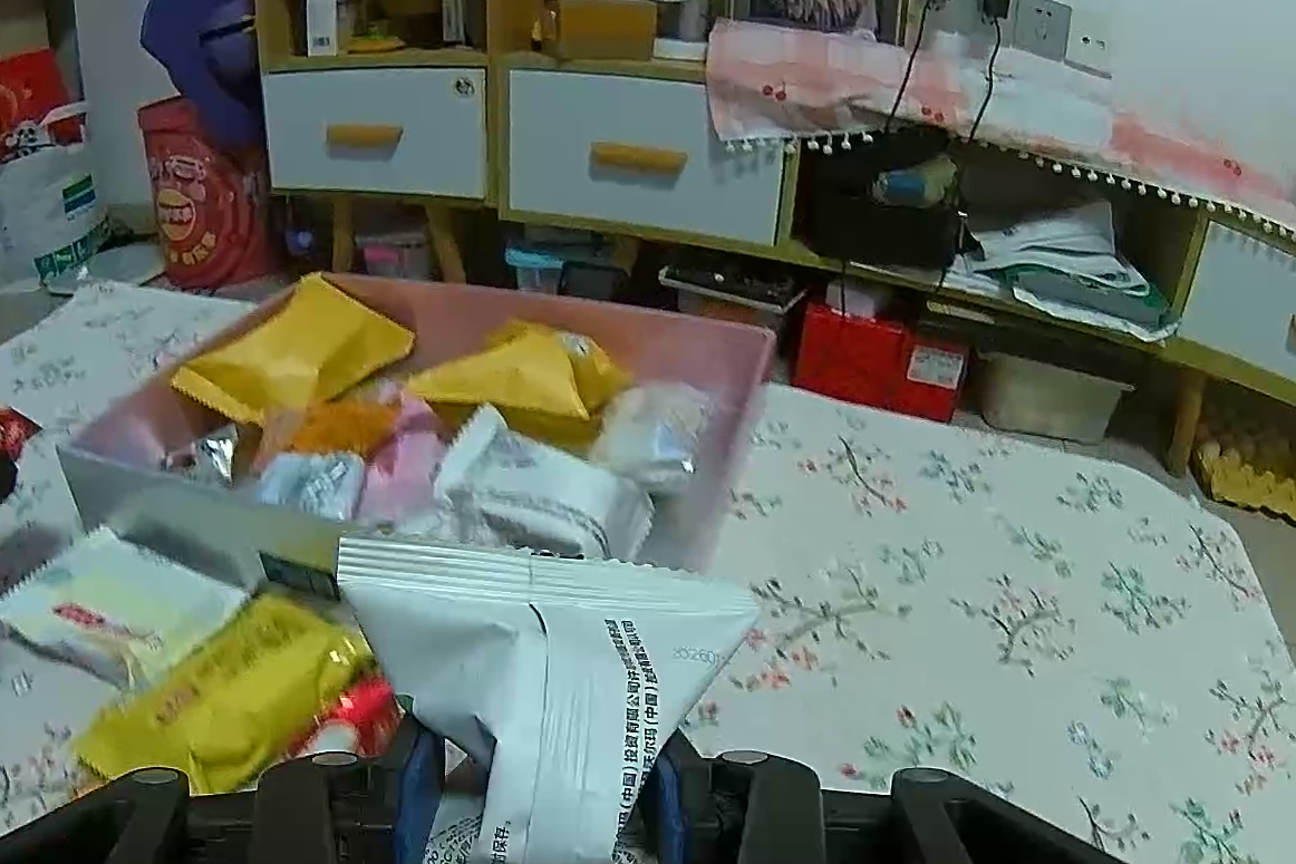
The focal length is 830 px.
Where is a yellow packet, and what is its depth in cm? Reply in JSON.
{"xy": [324, 342], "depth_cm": 37.3}
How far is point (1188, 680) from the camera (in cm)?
25.2
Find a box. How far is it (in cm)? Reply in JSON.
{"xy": [850, 358], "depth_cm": 102.3}
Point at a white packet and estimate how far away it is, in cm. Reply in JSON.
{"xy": [540, 498], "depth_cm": 25.8}
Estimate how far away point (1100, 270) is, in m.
0.83
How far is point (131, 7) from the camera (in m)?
1.34
